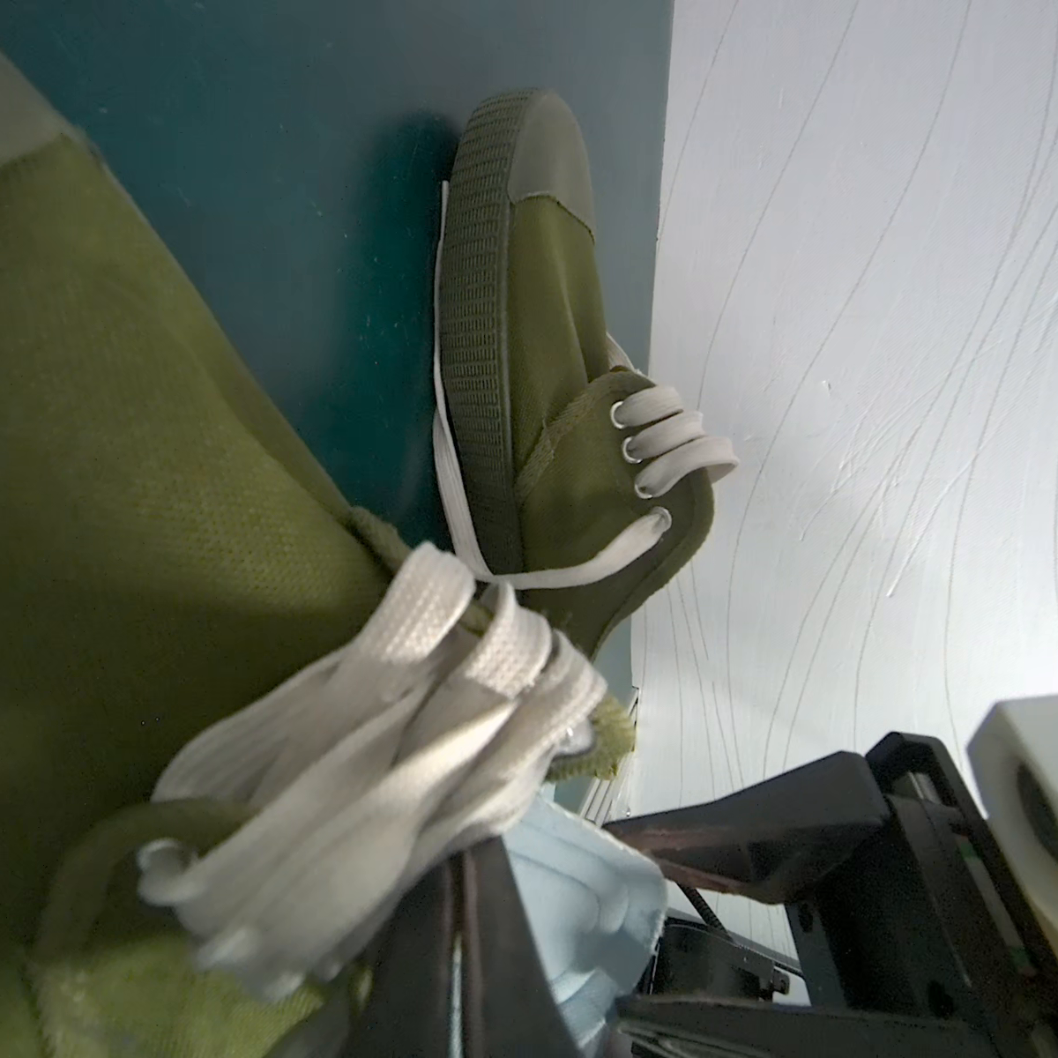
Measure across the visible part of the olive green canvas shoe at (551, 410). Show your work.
Real span: about 15.0 cm
Edge pixels: (445, 188), (643, 602)
Span in the image = sqrt((643 - 445)^2 + (602 - 188)^2) = 459 px
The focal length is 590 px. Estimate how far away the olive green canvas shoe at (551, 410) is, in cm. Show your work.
Distance = focal length * real span / span in the image = 590 * 15.0 / 459 = 19.3 cm
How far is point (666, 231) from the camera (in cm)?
57.2
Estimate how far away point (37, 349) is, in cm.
7.3
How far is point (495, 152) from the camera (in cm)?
19.3
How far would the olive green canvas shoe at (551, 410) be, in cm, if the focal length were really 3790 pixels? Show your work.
Distance = focal length * real span / span in the image = 3790 * 15.0 / 459 = 123.9 cm
